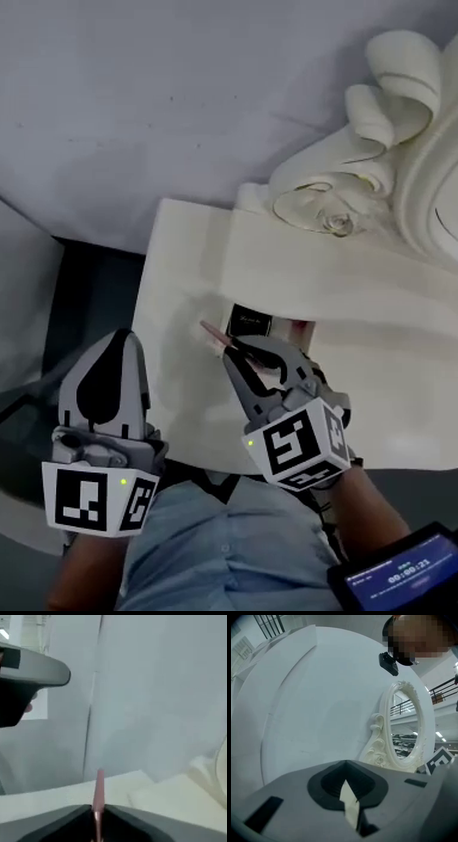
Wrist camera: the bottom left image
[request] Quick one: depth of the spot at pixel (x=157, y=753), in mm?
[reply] around 345 mm
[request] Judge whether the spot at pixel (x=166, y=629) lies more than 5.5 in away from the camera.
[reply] yes
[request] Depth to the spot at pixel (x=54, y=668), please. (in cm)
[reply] around 12.6 cm
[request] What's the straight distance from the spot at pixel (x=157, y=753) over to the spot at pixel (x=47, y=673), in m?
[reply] around 0.320 m
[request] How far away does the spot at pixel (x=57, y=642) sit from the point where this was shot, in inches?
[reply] around 21.2 in
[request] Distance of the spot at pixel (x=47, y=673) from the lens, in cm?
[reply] around 12.1 cm
